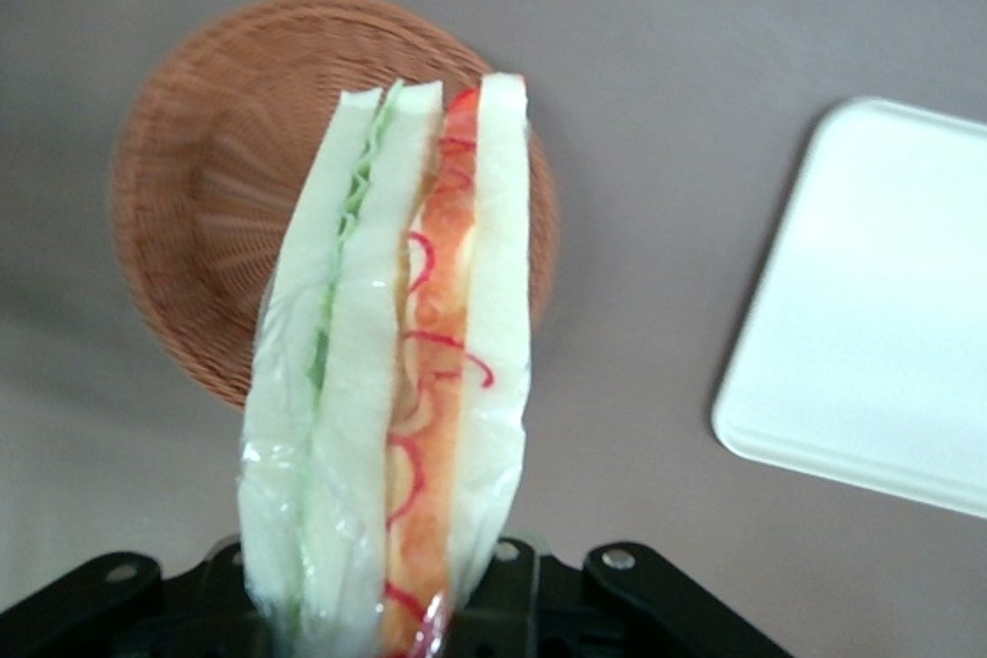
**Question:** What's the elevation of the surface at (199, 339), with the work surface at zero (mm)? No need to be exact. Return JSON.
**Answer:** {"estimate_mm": 39}

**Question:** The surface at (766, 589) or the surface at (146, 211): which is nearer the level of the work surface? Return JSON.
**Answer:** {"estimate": "surface at (766, 589)"}

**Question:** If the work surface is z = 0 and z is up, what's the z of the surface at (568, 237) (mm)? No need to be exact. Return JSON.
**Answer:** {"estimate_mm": 0}

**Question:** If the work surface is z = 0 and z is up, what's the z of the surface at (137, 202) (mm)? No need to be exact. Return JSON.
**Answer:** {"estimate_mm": 44}

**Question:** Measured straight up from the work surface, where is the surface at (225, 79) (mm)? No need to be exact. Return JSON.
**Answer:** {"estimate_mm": 25}

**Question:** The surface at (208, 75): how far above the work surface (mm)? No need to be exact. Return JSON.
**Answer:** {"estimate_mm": 34}

